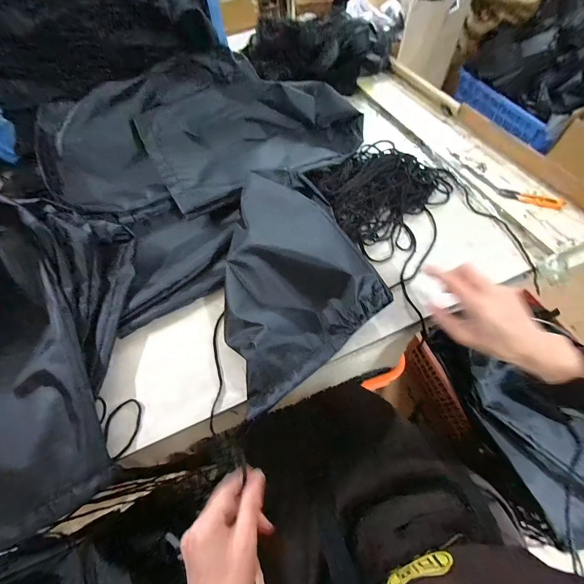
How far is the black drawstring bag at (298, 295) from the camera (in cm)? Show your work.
Edge pixels: (254, 173), (254, 417)
Physical size ≈ 37.2 cm
Size in pixels = 417 − 173 = 244 px
Focal length ≈ 270 px
Distance = focal length × physical size ÷ size in pixels = 270 × 37.2 ÷ 244 = 41.2 cm
